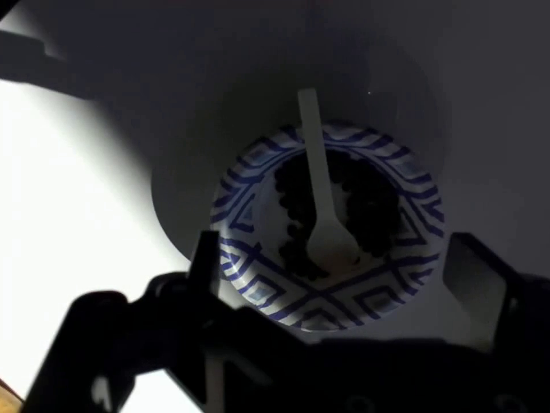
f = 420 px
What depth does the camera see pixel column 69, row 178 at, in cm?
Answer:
32.0
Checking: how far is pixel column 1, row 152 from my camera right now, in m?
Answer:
0.316
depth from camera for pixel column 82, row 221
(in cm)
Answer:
33.4
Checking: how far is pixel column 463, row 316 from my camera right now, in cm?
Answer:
33.7
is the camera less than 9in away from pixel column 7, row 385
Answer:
no
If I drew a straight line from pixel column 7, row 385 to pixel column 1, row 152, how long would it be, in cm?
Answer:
24.3
